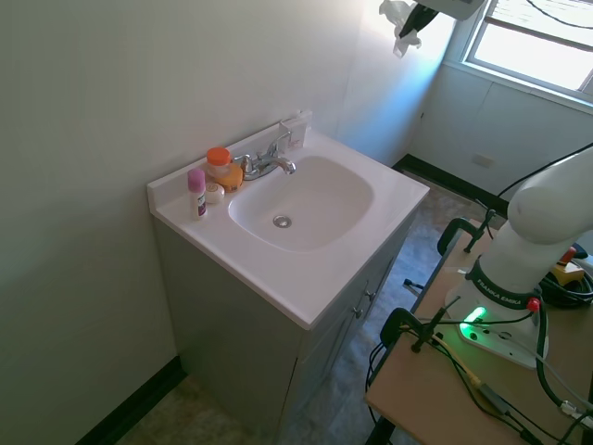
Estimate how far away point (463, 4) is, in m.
0.812
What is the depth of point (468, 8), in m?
0.823
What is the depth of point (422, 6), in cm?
81.7
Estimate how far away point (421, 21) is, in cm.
85.3
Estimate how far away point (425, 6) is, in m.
0.812
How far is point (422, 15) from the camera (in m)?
0.837
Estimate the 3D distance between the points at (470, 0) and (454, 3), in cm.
3.5
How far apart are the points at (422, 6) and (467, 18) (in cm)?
11.6
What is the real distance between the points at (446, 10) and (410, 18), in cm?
7.8
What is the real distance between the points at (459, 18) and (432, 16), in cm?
6.3
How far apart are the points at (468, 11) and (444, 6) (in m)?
0.063
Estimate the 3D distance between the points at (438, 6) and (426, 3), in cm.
3.1
